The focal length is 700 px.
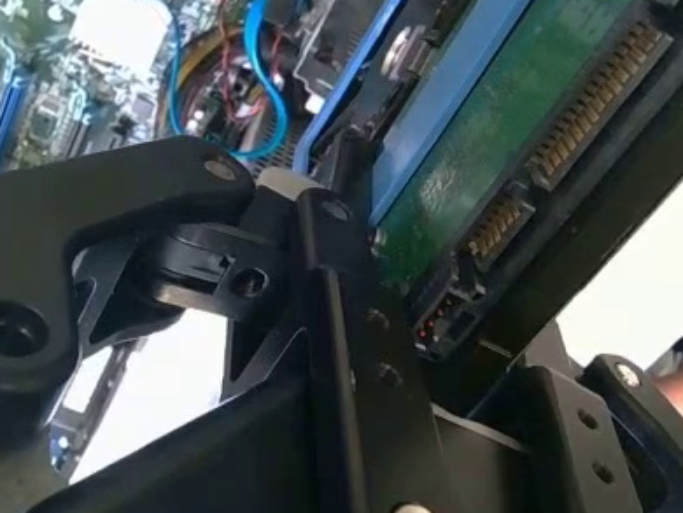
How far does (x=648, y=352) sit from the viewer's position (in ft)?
1.70

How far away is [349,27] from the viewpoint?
25.1cm

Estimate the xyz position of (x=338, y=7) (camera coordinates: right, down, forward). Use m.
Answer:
(-0.001, -0.090, 0.247)

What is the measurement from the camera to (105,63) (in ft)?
1.29

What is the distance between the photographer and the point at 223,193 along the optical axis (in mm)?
108

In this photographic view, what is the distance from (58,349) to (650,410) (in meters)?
0.09

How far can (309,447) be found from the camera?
79 millimetres

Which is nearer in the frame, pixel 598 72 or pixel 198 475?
pixel 198 475

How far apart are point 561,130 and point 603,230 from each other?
16 mm

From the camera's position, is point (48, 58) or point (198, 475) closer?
point (198, 475)

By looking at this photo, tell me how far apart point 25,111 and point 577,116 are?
393 millimetres

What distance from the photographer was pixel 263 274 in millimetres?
110

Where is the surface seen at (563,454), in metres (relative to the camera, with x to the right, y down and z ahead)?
(0.029, 0.025, 0.089)

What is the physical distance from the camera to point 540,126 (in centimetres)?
9.9

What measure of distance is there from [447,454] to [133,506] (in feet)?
0.14

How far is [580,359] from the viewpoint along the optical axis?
52.6cm

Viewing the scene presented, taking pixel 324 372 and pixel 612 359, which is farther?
pixel 612 359

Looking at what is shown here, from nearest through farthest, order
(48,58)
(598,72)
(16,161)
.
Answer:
(598,72)
(48,58)
(16,161)

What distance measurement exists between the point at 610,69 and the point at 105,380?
0.41m

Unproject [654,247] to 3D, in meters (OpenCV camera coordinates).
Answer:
(0.214, -0.006, 0.465)

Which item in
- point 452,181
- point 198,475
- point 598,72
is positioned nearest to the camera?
point 198,475

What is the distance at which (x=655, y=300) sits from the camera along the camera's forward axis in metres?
0.49

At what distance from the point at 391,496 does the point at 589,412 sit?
4.3 cm
